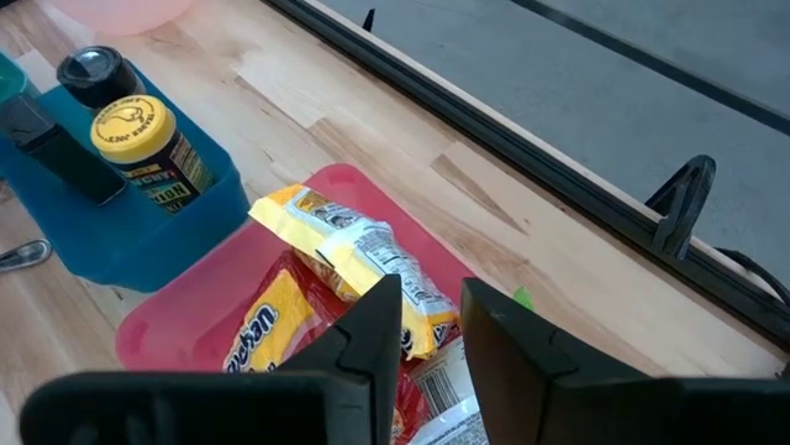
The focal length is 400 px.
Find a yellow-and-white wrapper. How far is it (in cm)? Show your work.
Position in the image: (352, 251)
Endpoints: (285, 188), (444, 334)
Size in pixels = sqrt((444 - 285)^2 + (334 - 188)^2) = 216 px
Actual size: about 11.5 cm
Depth = focal length * actual size / size in pixels = 400 * 11.5 / 216 = 21.3 cm
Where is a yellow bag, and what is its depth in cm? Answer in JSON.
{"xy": [262, 324], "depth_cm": 21.6}
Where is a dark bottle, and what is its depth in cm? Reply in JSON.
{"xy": [93, 72], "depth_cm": 28.4}
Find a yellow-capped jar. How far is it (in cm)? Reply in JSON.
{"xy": [140, 139], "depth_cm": 24.8}
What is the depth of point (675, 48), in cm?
167.2
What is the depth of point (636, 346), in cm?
28.9
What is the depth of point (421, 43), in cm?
172.9
